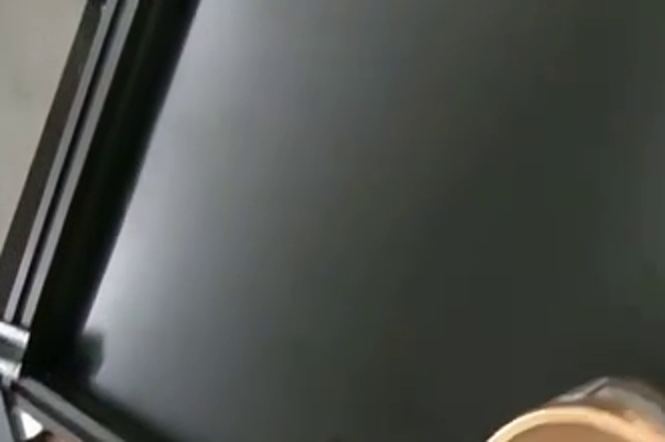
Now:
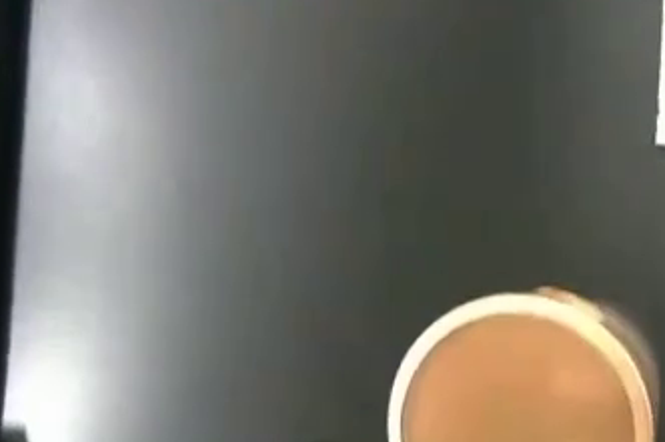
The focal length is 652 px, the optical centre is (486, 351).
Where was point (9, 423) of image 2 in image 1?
[90, 329]
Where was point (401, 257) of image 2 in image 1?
[488, 294]
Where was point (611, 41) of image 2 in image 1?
out of view
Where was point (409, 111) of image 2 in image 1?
[533, 167]
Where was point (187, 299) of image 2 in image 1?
[282, 270]
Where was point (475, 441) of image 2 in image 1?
out of view
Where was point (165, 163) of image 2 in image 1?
[296, 143]
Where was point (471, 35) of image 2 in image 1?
[609, 117]
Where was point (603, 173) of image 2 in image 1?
out of view
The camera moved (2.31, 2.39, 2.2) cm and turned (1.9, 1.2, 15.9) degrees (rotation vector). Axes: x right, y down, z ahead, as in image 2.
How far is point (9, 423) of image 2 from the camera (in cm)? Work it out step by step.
Match in image 1: (90, 329)
Lens distortion: too large to triangulate
Depth by eye: about 32.5 cm
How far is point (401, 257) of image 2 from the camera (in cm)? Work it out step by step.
Match in image 1: (488, 294)
Lens distortion: small
Corrected for the turn = (488, 294) rotated by (-1.9, -1.2, -15.9) degrees = (462, 319)
Shift in y = 319 - 257 = 62 px
Pixels from centre = 319 - 351 = -32 px
Depth = (focal length * move down - pixels from centre * move ahead) / shift = (652 * 2.39 - (-32) * 2.2) / 62 = (1558.28 - (-70.4)) / 62 = 1628.68 / 62 = 26.3 cm
